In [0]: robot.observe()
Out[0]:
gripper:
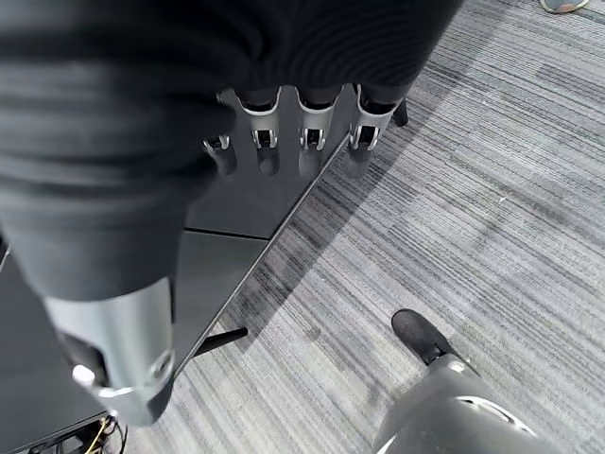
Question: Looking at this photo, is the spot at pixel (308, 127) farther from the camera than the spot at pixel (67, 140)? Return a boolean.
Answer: true

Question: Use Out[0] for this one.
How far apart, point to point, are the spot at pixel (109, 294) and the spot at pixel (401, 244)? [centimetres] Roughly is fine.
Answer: My estimate is 60 cm.

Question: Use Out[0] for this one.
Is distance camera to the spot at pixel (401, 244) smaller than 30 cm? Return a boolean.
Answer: false

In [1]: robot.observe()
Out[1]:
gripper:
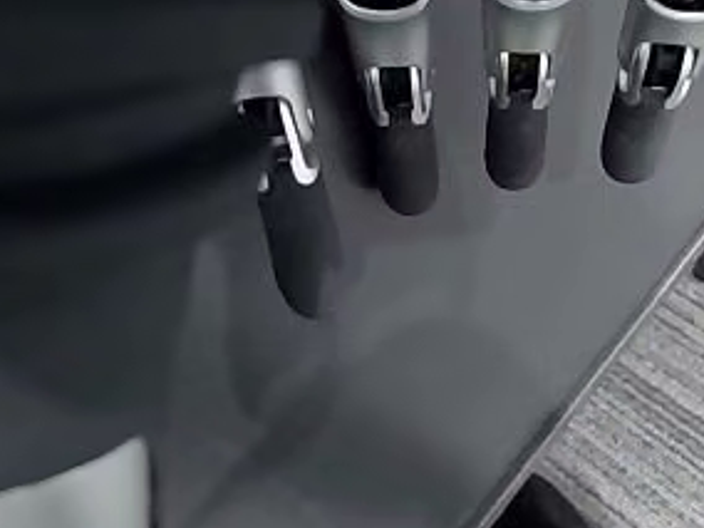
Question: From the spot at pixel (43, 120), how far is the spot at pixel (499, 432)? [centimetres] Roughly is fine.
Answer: They're about 29 cm apart.

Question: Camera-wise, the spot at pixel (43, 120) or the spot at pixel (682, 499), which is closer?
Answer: Closer: the spot at pixel (43, 120)

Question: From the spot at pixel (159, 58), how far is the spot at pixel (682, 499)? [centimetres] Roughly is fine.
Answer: Around 56 cm.

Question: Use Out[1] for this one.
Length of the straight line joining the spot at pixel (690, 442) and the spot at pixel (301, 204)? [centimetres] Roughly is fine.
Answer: That's roughly 48 cm.

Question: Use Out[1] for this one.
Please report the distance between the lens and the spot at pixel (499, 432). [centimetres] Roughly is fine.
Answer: Roughly 32 cm.

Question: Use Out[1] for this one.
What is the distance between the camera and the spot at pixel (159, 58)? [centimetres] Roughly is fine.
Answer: That's 7 cm.

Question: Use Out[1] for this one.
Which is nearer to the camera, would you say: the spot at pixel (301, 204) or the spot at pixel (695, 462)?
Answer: Closer: the spot at pixel (301, 204)

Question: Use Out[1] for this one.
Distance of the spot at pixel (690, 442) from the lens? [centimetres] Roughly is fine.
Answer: Roughly 54 cm.

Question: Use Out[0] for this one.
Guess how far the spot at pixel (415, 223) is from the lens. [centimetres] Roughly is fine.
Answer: Depth: 59 cm.

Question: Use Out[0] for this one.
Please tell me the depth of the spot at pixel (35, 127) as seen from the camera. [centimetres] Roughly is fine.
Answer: 5 cm or so.

